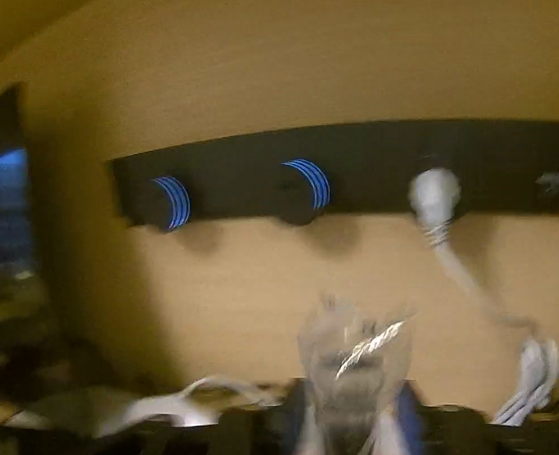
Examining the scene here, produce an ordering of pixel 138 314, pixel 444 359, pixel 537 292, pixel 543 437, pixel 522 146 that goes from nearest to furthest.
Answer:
pixel 543 437, pixel 522 146, pixel 537 292, pixel 444 359, pixel 138 314

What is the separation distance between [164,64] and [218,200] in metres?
0.166

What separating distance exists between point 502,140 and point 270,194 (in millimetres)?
222

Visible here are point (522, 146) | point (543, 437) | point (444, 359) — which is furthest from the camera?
point (444, 359)

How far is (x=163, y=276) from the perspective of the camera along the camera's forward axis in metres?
0.523

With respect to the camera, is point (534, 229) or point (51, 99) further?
point (51, 99)

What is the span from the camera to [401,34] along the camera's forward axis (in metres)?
0.335

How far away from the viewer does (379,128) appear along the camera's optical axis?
14.04 inches

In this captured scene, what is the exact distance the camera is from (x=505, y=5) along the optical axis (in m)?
0.291

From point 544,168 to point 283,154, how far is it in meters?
0.239

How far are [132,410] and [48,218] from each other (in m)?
0.310

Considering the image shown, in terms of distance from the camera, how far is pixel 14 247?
1.600ft

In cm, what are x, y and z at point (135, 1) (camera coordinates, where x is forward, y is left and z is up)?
(42.3, 17.5, 26.7)

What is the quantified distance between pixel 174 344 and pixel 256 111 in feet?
1.092

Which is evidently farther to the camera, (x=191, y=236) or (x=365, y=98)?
(x=191, y=236)

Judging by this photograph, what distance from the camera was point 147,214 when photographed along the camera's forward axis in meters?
0.480

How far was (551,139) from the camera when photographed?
0.983ft

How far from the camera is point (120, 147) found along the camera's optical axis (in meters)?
0.485

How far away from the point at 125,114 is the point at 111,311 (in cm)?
28.7

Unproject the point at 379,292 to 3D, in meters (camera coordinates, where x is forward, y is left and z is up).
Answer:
(0.422, -0.103, -0.067)

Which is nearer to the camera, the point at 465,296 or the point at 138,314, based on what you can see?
the point at 465,296

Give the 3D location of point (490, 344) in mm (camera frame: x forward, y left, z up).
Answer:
(390, -221, -120)

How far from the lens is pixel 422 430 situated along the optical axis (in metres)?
0.083
